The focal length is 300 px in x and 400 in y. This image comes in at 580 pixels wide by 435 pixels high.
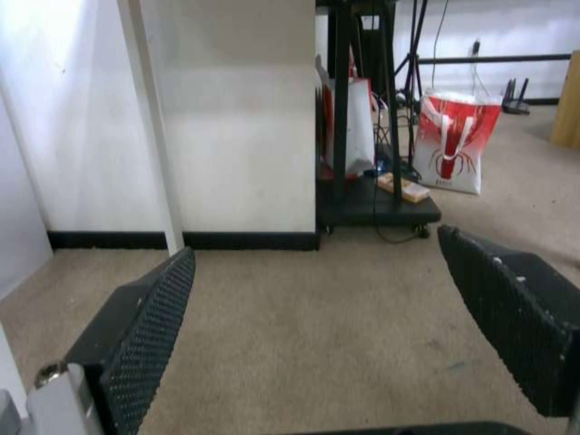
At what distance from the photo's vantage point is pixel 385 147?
4.656ft

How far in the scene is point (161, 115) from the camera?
819mm

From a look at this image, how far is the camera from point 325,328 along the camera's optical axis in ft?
2.268

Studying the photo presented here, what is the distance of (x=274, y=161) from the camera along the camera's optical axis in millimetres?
851

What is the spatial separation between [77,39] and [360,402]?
0.946m

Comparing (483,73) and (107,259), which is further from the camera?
(483,73)

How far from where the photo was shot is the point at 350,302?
2.472 ft

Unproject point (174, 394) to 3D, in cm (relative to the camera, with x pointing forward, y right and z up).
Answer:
(57.6, -22.8, -25.0)

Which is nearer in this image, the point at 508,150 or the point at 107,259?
the point at 107,259

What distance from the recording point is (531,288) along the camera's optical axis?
2.98 inches

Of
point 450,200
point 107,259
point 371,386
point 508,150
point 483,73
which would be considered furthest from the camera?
point 483,73

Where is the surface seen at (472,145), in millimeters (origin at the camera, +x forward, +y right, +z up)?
(1160, 715, 233)

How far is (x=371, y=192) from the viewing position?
1.067m

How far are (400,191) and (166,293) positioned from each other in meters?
0.999

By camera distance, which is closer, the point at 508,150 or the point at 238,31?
the point at 238,31

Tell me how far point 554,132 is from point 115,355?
2370mm

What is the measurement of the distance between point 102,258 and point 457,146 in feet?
4.375

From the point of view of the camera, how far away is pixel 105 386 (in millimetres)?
64

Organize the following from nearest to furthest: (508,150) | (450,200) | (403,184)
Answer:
1. (403,184)
2. (450,200)
3. (508,150)

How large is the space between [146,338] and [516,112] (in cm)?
310.5

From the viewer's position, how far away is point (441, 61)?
2.374 m

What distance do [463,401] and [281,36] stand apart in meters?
0.718

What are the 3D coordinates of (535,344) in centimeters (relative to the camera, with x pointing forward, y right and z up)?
(7.3, 6.0, -2.2)
